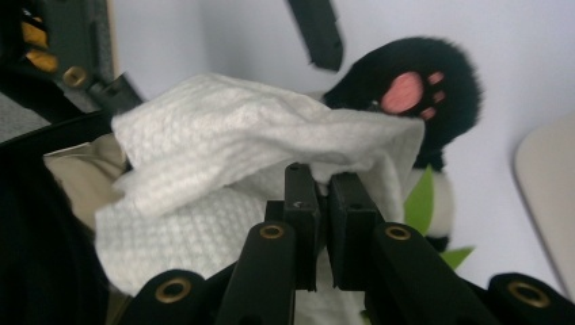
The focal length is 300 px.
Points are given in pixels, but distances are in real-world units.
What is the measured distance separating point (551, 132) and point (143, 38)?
1.098ft

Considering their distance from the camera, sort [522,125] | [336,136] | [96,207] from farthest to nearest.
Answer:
[96,207] > [522,125] > [336,136]

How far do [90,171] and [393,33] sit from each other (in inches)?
13.68

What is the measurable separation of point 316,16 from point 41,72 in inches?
3.91

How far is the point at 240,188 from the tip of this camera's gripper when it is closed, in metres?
0.028

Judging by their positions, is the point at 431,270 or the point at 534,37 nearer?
the point at 431,270

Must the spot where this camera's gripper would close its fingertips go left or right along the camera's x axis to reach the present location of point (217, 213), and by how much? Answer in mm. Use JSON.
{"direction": "left", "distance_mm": 34}

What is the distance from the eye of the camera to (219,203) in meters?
0.110

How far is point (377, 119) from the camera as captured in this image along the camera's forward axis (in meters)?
0.094

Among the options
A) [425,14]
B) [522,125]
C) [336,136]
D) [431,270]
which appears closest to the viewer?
[431,270]

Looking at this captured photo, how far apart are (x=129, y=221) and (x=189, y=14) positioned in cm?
22.9

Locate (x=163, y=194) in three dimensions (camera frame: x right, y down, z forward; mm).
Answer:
(-42, 11, 100)

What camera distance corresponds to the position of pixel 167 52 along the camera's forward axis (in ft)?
0.856

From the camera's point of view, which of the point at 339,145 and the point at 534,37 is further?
the point at 534,37

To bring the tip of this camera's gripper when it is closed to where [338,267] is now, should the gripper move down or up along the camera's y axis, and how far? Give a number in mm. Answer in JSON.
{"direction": "down", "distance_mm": 22}

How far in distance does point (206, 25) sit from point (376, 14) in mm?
153

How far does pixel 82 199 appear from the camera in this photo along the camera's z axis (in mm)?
321

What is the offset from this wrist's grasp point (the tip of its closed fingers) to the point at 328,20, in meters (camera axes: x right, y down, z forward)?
(0.008, -0.065, 0.009)

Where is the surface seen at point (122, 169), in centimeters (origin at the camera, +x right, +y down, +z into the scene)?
(-19.3, 0.9, 34.4)

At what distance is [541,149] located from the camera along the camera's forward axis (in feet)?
0.690

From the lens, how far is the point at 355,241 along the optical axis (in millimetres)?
76

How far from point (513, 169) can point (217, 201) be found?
0.238 m

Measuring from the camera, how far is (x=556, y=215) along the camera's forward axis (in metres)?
0.203

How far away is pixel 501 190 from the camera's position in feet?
0.749

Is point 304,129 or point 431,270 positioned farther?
point 304,129

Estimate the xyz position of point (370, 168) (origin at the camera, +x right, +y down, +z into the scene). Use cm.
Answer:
(2.8, 0.2, 10.0)

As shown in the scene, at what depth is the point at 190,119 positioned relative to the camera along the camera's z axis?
98mm
